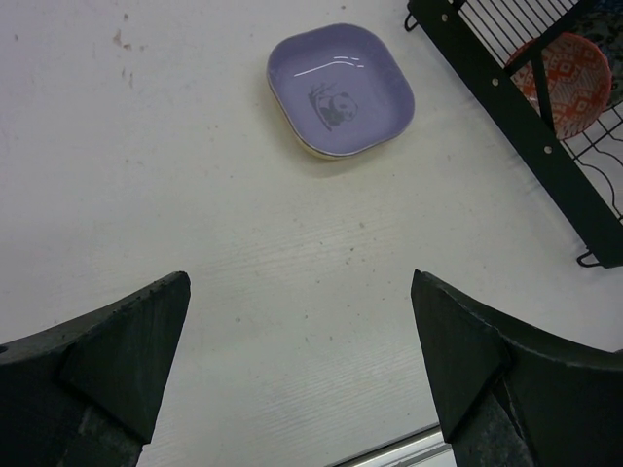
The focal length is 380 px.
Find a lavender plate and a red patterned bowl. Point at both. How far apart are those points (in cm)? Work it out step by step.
Lavender plate: pixel (341, 90), depth ≈ 43.2 cm
Red patterned bowl: pixel (569, 74), depth ≈ 43.4 cm
Gap across the image ≈ 26.6 cm
Depth gap = 43.4 − 43.2 = 0.2 cm
Distance = √(gap across the image² + depth gap²) = √(26.6² + 0.2²) = 26.6 cm
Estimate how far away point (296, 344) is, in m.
0.362
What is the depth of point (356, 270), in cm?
39.3
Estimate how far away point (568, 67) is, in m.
0.430
